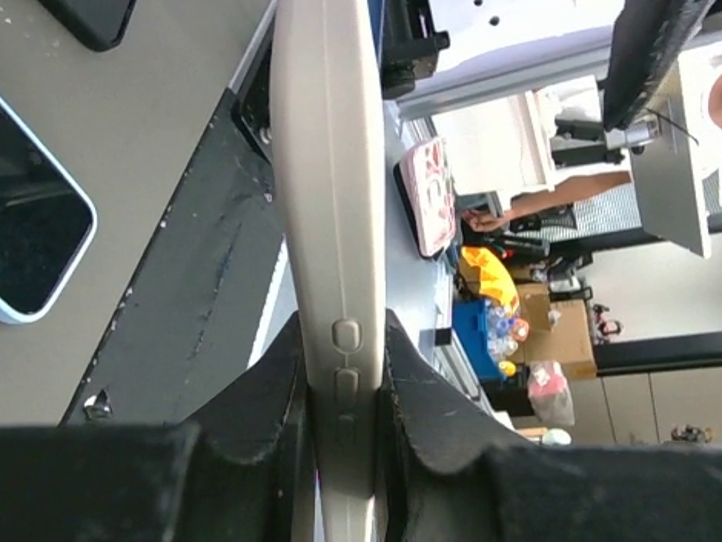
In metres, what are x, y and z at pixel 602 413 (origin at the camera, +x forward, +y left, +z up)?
(4.300, -1.697, -1.000)

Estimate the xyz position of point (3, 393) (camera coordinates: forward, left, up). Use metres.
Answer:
(0.254, 0.154, -0.053)

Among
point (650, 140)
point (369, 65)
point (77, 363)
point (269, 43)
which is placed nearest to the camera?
point (369, 65)

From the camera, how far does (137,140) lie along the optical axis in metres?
0.357

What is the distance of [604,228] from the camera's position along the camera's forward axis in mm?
5260

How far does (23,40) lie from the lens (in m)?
0.288

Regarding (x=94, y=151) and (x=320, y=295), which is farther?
(x=94, y=151)

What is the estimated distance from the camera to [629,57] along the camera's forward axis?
126mm

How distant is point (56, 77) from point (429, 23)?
11.05 inches

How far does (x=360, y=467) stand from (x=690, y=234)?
3.651 feet

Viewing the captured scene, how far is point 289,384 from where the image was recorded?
3.73 inches

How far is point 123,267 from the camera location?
33.2cm

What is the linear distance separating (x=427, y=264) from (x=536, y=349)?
11.395 ft

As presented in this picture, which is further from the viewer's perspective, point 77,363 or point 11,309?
point 77,363

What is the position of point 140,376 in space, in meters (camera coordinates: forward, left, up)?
(0.329, 0.122, -0.058)

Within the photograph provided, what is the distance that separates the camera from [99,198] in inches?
12.65

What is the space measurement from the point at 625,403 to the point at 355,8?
4.686 meters

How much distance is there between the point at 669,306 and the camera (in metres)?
4.599

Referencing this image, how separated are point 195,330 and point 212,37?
9.13 inches

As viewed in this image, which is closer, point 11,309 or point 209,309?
point 11,309

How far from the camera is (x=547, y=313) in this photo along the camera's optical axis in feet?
14.064

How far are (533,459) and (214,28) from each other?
1.591 ft

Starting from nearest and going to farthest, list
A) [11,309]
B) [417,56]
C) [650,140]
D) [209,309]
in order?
1. [11,309]
2. [209,309]
3. [417,56]
4. [650,140]
